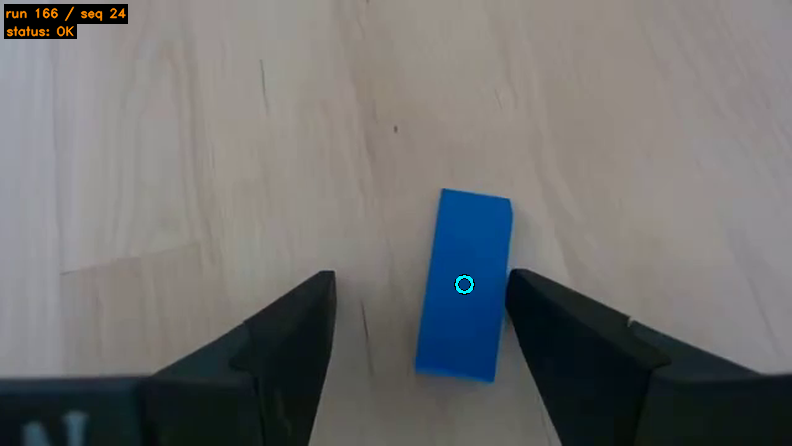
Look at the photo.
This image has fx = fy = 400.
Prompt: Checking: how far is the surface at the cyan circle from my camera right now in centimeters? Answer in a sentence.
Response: Looking through the camera, the surface at the cyan circle is about 10.3 centimeters away.

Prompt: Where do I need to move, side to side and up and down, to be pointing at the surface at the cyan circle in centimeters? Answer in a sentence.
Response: Pointing the fingers straight at the surface at the cyan circle calls for a shift of 0.8 centimeters right and 0.5 centimeters up.

